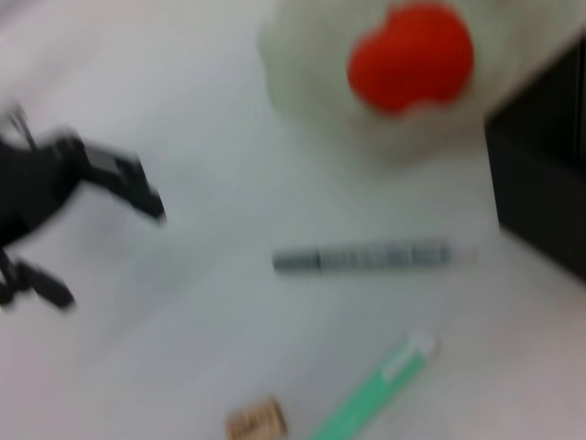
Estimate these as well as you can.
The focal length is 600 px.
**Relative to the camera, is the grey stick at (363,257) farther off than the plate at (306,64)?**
no

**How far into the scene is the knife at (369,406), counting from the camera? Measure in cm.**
34.1cm

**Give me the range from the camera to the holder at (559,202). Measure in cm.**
28.7cm

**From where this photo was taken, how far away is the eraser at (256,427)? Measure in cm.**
35.2cm

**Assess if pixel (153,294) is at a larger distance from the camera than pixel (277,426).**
yes

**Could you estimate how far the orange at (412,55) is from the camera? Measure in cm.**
39.6cm

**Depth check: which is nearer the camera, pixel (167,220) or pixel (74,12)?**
pixel (167,220)

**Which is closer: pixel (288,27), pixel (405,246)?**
pixel (405,246)

